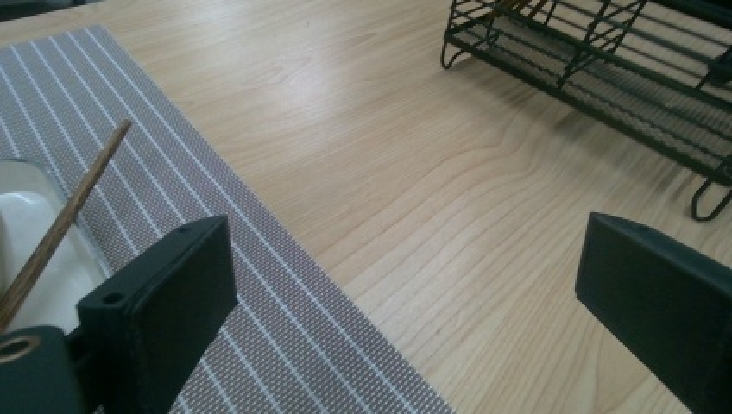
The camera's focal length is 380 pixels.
Q1. Check: the white dish at <59, 276> nearer than 80 millimeters to camera? Reply YES or NO.
A1. NO

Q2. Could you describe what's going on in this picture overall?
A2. A gripper with two dark jaws is held open over a table with a light wood-grain surface. A grey striped mat covers part of the table, with a white dish and a brown wooden stick at the left edge. A black wire rack stands at the upper right.

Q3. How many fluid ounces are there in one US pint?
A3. 16 US fluid ounces.

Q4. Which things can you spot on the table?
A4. A striped mat, a white dish, a brown wooden stick and a black wire rack.

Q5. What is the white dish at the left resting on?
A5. The white dish is resting on the grey striped mat.

